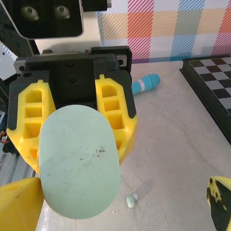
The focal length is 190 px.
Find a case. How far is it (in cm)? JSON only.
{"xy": [79, 161], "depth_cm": 9.3}
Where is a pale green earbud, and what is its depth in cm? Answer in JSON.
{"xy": [132, 199], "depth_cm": 35.0}
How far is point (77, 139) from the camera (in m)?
0.10
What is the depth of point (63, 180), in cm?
8.8
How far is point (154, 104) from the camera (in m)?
0.55
